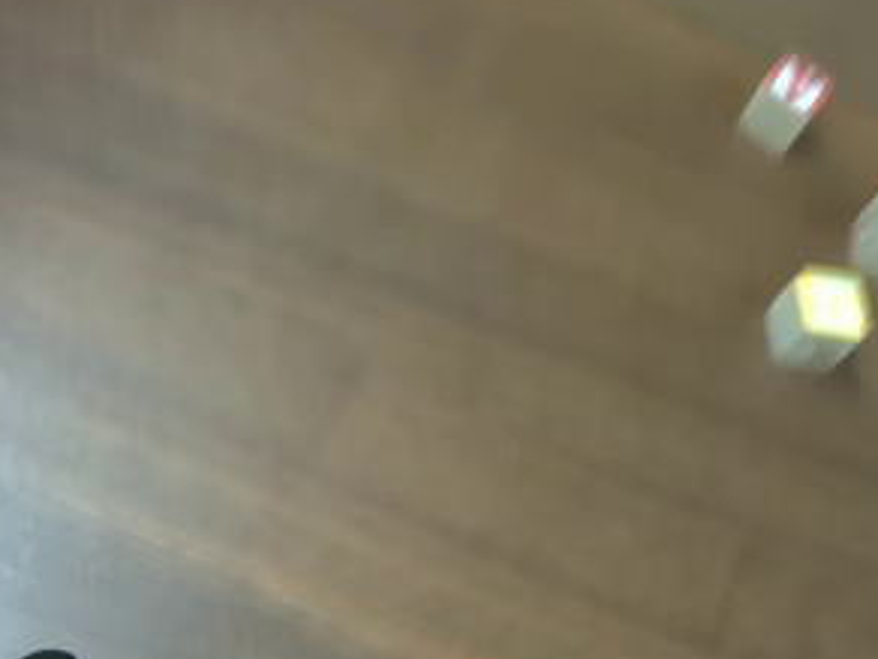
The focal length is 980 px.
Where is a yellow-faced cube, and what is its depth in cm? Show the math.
Position in the image: (822, 308)
Opposite edges: (768, 317), (870, 317)
Size in the image = 870 - 768 = 102 px
Real size ≈ 4.4 cm
Distance = focal length × real size / size in the image = 980 × 4.4 / 102 = 42.3 cm
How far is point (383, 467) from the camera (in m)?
0.359
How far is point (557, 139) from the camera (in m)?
0.470
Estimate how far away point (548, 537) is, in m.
0.364
